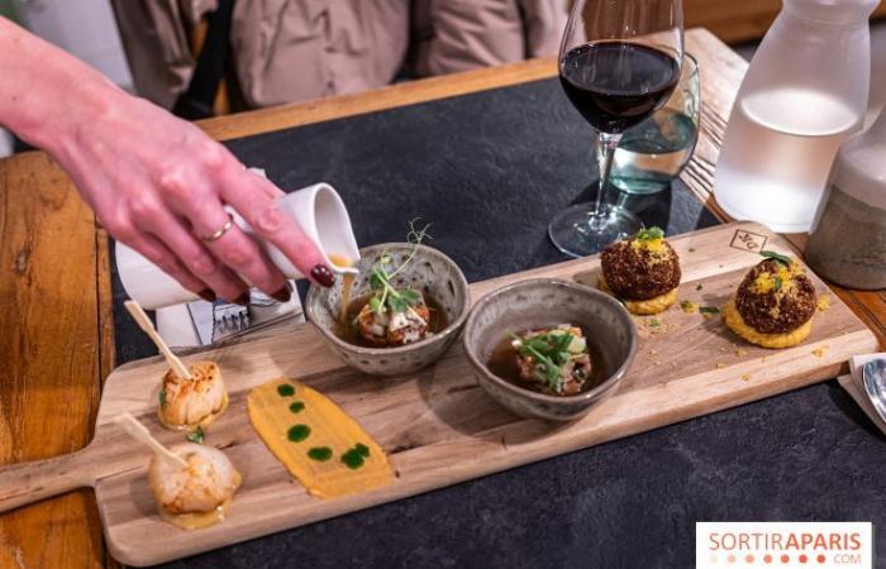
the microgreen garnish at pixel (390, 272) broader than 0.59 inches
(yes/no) Yes.
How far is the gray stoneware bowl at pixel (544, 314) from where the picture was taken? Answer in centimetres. 76 centimetres.
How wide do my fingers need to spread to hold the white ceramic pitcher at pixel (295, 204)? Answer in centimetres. 5 centimetres.
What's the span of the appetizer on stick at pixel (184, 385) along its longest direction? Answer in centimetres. 9 centimetres.
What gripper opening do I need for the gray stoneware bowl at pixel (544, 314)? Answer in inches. 4 inches.
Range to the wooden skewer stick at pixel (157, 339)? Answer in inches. 28 inches.
